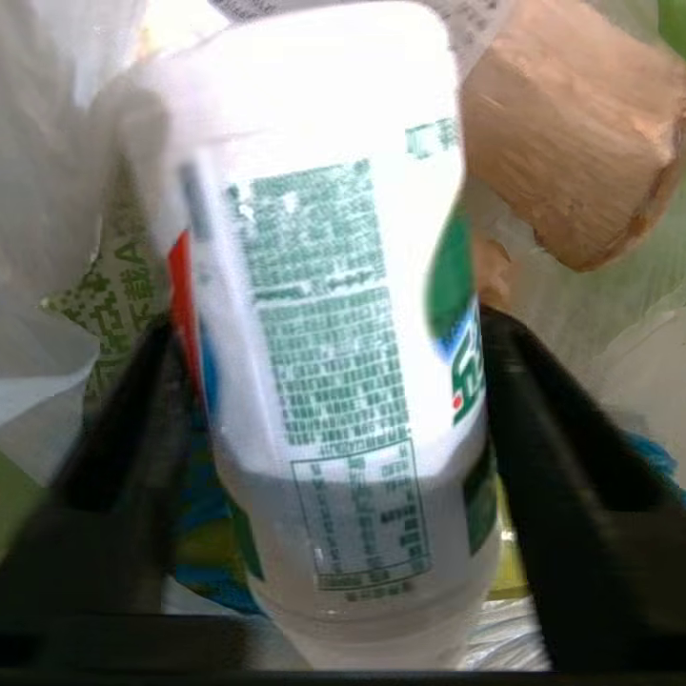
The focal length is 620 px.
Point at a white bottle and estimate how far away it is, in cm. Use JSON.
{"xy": [289, 131], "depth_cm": 7.2}
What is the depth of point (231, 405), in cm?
8.5
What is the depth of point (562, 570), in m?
0.074
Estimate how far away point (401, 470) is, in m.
0.084
